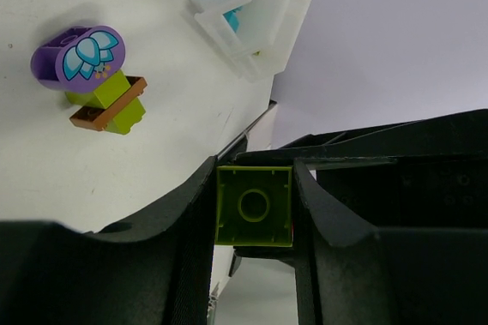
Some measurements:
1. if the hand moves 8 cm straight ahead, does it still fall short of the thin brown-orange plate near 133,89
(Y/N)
Y
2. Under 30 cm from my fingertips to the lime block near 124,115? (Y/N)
Y
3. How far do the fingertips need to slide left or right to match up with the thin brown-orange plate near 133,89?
About 11.4 cm to the left.
